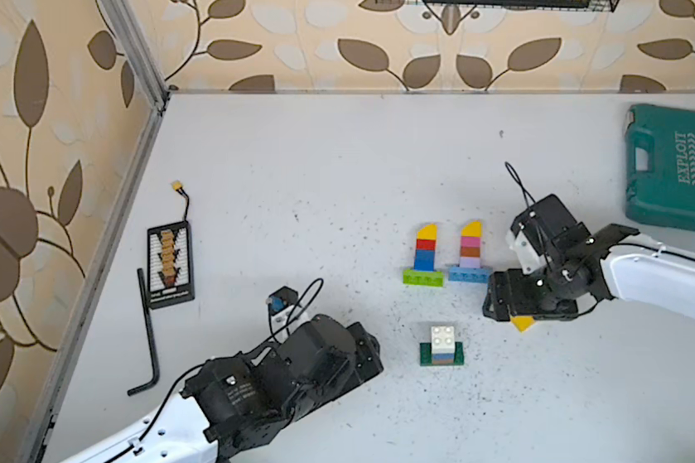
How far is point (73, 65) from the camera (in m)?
0.994
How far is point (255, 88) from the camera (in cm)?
122.8
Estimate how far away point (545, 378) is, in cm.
87.6
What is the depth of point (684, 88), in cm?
124.3
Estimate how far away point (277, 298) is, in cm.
75.1
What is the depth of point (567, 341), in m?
0.905
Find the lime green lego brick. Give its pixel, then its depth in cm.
(410, 277), 95.7 cm
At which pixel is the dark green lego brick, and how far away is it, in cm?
(459, 358), 88.4 cm
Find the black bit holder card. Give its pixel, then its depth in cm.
(169, 249), 99.1 cm
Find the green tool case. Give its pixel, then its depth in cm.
(685, 168), 104.0 cm
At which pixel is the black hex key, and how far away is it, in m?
(145, 304), 0.941 m
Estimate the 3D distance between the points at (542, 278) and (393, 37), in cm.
56.8
